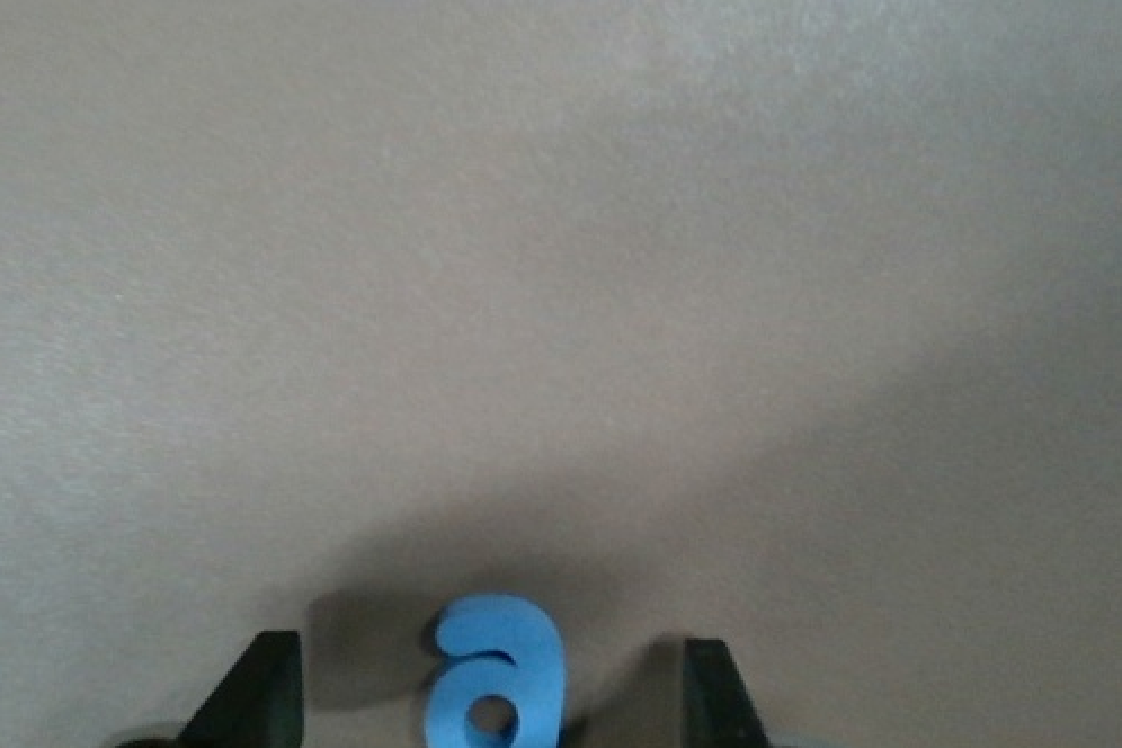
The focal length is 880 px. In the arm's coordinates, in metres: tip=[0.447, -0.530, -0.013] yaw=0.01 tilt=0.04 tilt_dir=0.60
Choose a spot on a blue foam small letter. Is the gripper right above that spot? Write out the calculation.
Blue foam small letter: pixel (501, 640)
Going straight down, the gripper lands at: (490, 698)
Gap right in the picture ≈ 0.003 m
Gap up in the picture ≈ 0.016 m
Picture right, in the arm's axes = (cos(yaw), sin(yaw)) = (cos(0.01), sin(0.01)) = (1.000, 0.010)
Picture up, in the arm's axes = (-sin(yaw), cos(yaw)) = (-0.010, 1.000)
Move = gap right × picture right + gap up × picture up = 0.003 × (1.000, 0.010) + 0.016 × (-0.010, 1.000) = (0.003, 0.016) m
Target = tip + move = (0.447, -0.530) + (0.003, 0.016) = (0.450, -0.514) m
Distance to move = √(0.003² + 0.016²) = 0.016 m
Lined up (within 0.02 m)? 0.016 < 0.02, so yes
